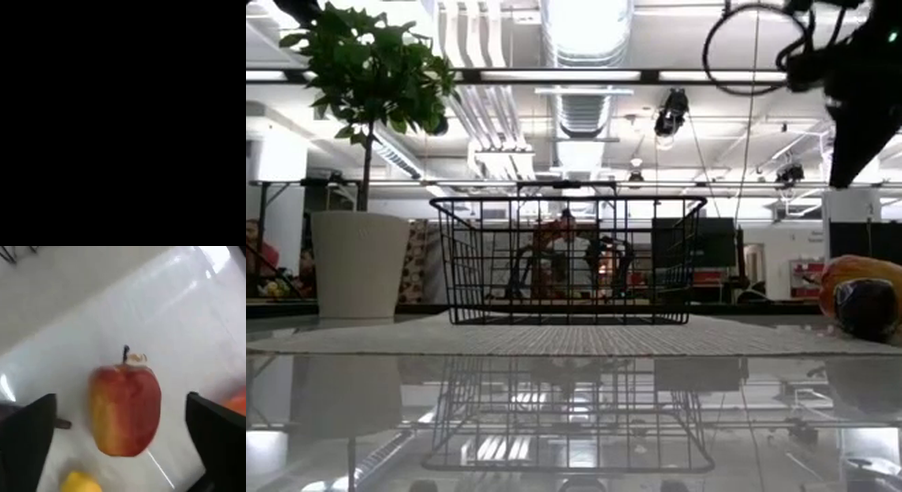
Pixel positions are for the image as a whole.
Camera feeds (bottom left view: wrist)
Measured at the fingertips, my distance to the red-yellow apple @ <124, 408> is 2.8 in.
